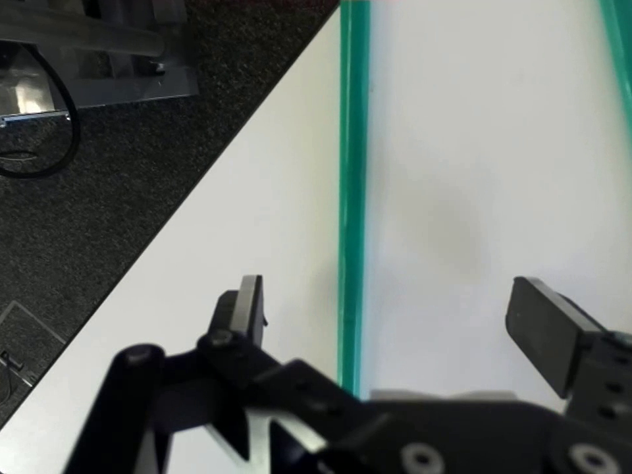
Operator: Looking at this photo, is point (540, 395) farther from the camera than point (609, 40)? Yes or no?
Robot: yes
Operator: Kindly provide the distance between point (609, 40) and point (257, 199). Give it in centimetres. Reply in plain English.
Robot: I get 12.0 cm.
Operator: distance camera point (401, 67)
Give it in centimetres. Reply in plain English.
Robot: About 14.6 cm from the camera.
